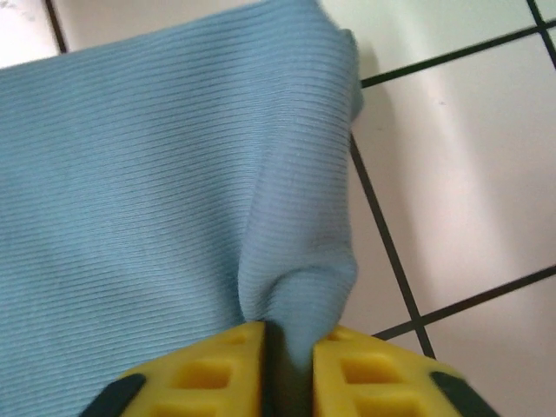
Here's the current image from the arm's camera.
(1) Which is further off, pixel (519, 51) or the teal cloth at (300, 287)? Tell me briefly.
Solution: Pixel (519, 51).
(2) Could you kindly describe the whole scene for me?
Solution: A blue cloth with fine ridges fills much of the left and middle of the view, with a fold gathered between two yellow gripper fingers at the bottom. Beneath and beside it are glossy white tiles separated by dark grout lines. Light reflects softly off the tiles on the right.
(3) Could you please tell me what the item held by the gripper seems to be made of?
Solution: It seems to be made of a soft, finely ribbed fabric.
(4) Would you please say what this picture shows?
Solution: A yellow gripper is pinching a light blue ribbed cloth above a white tiled surface.
